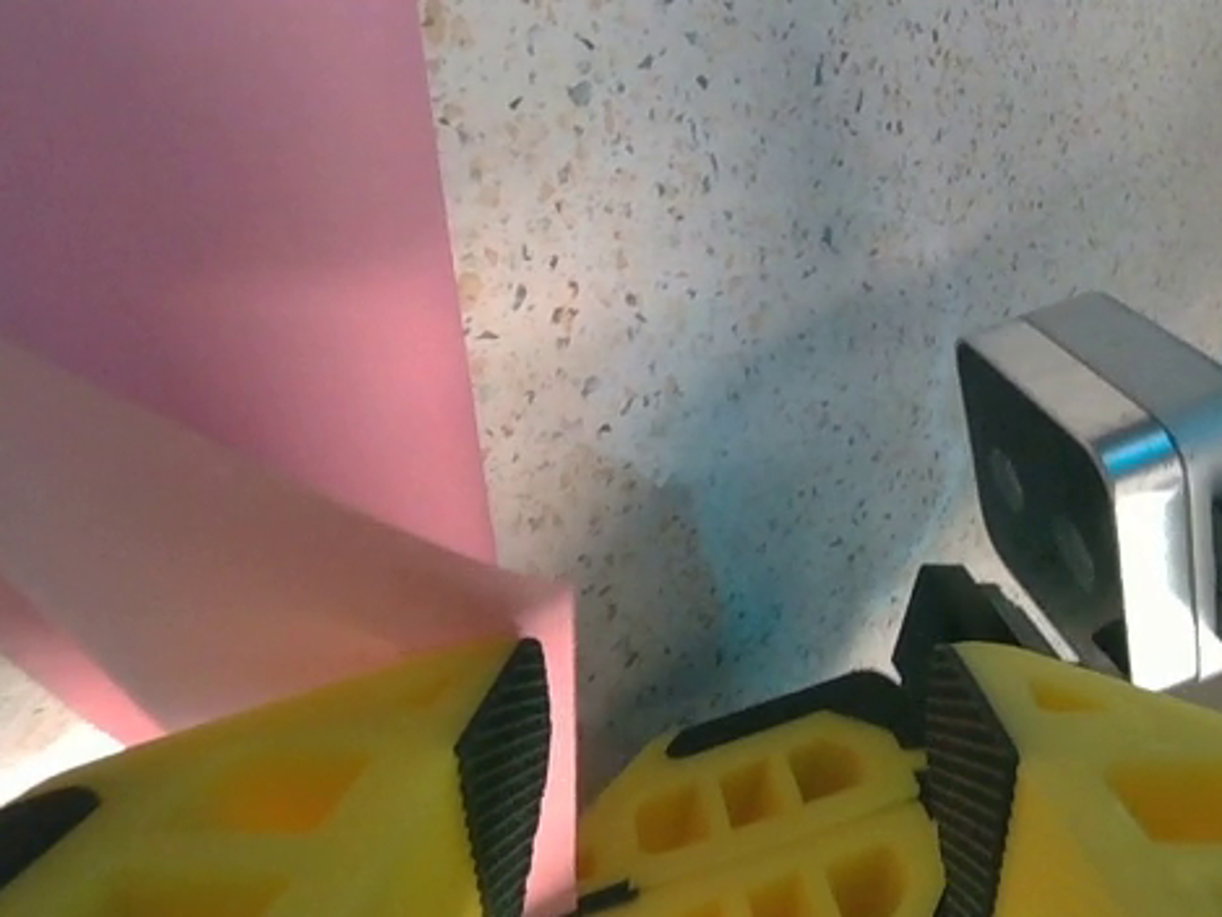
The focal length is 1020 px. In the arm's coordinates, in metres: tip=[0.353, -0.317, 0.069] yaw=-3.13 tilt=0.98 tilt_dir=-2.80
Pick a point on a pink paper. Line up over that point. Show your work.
Pink paper: pixel (217, 584)
Spot straight below the gripper: (380, 543)
Gap right in the picture ≈ -0.023 m
Gap up in the picture ≈ 0.006 m (as if seen from straight overhead; perspective puts the point's pixel below the landing spot)
Picture right, in the arm's axes = (cos(yaw), sin(yaw)) = (cos(-3.13), sin(-3.13)) = (-1.000, -0.012)
Picture up, in the arm's axes = (-sin(yaw), cos(yaw)) = (0.012, -1.000)
Move = gap right · picture right + gap up · picture up = -0.023 · (-1.000, -0.012) + 0.006 · (0.012, -1.000) = (0.023, -0.006) m
Goal = tip + move = (0.353, -0.317) + (0.023, -0.006) = (0.376, -0.323) m
Distance to move = √(0.023² + (-0.006)²) = 0.024 m
Lined up before the move (within 0.02 m)? 0.024 ≥ 0.02, so no
